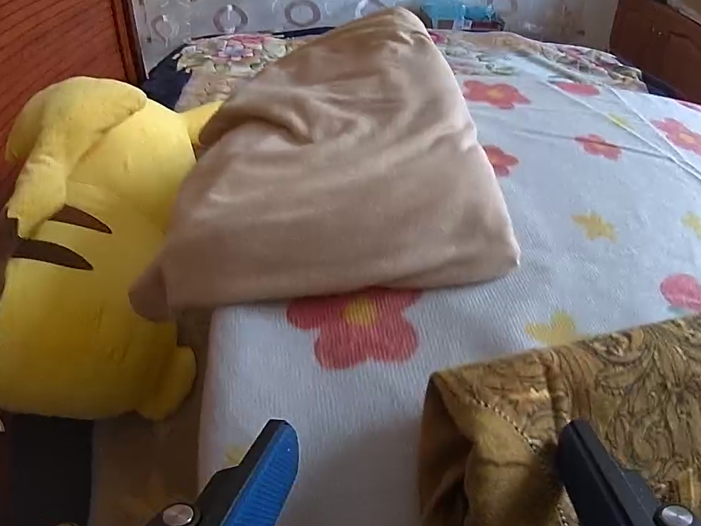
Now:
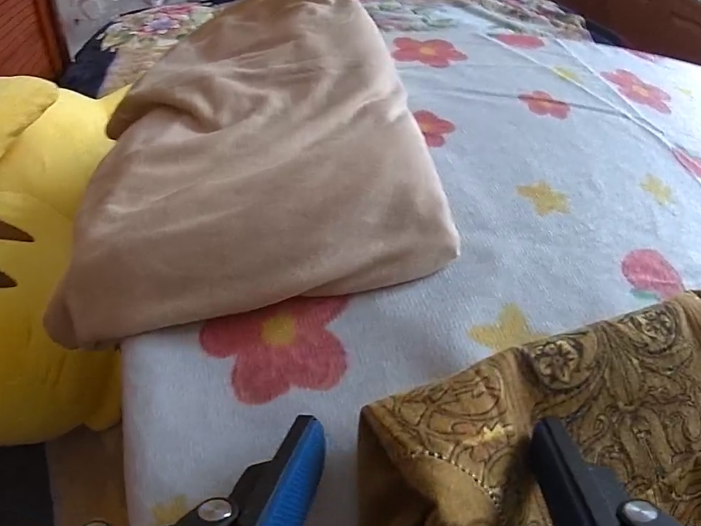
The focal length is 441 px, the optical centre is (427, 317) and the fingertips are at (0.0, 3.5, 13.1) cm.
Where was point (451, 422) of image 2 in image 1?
[501, 380]
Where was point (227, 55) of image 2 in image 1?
[316, 81]
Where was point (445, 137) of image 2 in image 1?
[510, 168]
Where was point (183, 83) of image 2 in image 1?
[279, 101]
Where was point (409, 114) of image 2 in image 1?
[479, 146]
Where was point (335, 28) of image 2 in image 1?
[414, 67]
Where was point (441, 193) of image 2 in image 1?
[506, 213]
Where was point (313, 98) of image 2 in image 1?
[396, 125]
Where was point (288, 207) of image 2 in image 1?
[376, 210]
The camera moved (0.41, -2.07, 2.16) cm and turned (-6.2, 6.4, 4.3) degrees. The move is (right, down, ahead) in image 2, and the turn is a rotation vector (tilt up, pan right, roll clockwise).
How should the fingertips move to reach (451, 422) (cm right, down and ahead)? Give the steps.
In image 1: (501, 380)
Lens distortion: small
Without the rotation = (501, 380) rotated by (6.2, -6.4, -4.3) degrees = (453, 328)
Disparity in y = 328 − 422 = -94 px
Pixels from centre = 328 − 317 = 11 px
Depth = (focal length × move down − pixels from centre × move ahead) / disparity = (441 × (-2.07) − 11 × 2.16) / (-94) = (-912.87 − 23.76) / (-94) = -936.63 / (-94) = 10.0 cm
Right of the camera = (x − centre x) × depth / focal length = (451 − 427) × 10.0 / 441 = 0.5 cm
Down from the camera = (y − centre y) × depth / focal length = (422 − 317) × 10.0 / 441 = 2.4 cm
From the fingertips = (right, down, depth) − fingertips = (0.5, 2.4, 10.0) − (0.0, 3.5, 13.1) = (0.5, -1.1, -3.1) cm
Between the fingers? no
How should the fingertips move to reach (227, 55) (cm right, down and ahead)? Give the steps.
In image 1: (316, 81)
Lens distortion: too large to triangulate
Estimated depth ≈ 19.4 cm
Right of the camera ≈ -11.1 cm
Down from the camera ≈ -14.6 cm
From the fingertips = (right, down, depth) − fingertips = (-11.1, -14.6, 19.4) − (0.0, 3.5, 13.1) = (-11.1, -18.1, 6.3) cm
Between the fingers? no
